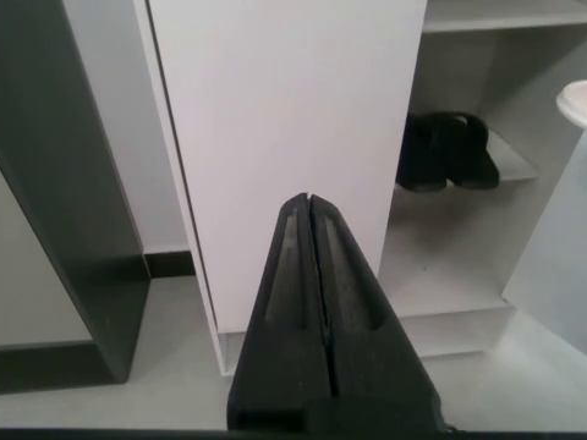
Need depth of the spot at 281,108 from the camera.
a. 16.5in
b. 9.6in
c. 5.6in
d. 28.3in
a. 16.5in
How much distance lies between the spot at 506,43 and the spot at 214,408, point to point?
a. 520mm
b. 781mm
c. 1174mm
b. 781mm
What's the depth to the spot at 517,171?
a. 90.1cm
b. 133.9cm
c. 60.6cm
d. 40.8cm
c. 60.6cm
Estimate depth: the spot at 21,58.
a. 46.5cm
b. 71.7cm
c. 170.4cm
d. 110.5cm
a. 46.5cm
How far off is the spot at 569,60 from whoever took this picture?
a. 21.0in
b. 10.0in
a. 21.0in
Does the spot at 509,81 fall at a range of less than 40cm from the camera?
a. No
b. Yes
a. No
